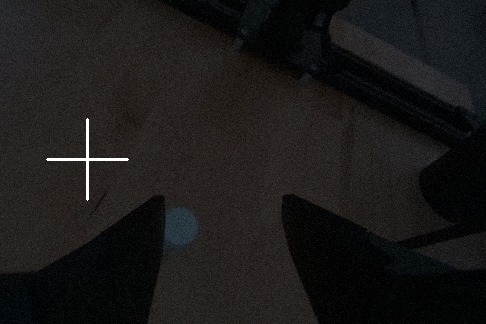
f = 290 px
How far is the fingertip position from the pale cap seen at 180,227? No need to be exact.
10 centimeters.
